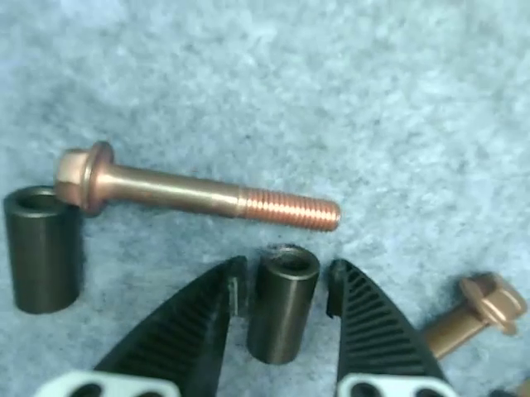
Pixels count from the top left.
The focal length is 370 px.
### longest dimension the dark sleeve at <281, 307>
~37 millimeters

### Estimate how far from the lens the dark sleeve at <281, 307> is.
~107 millimeters

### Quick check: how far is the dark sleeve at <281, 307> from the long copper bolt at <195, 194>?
~40 millimeters

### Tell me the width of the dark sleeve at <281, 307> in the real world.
~17 millimeters

